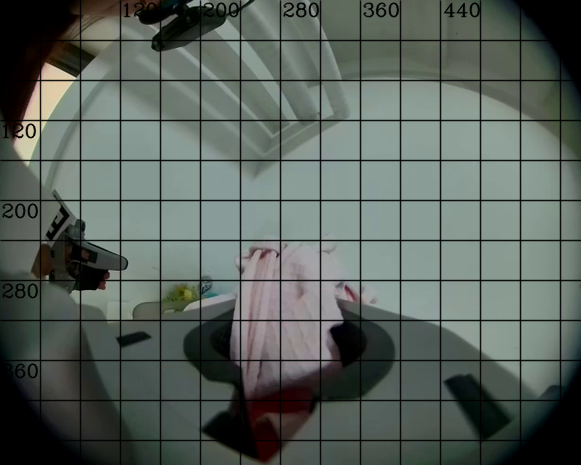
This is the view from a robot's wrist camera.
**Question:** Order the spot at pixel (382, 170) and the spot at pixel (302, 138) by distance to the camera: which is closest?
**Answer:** The spot at pixel (382, 170)

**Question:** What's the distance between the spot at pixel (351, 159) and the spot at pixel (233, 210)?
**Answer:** About 0.671 meters

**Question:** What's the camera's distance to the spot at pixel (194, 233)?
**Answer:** About 0.611 meters

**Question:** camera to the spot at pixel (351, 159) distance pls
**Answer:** About 0.551 meters

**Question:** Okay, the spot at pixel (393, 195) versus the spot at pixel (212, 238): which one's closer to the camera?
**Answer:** The spot at pixel (393, 195)

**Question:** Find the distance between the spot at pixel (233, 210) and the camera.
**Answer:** About 0.769 meters

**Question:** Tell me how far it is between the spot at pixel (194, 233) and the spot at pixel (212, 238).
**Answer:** About 0.102 meters

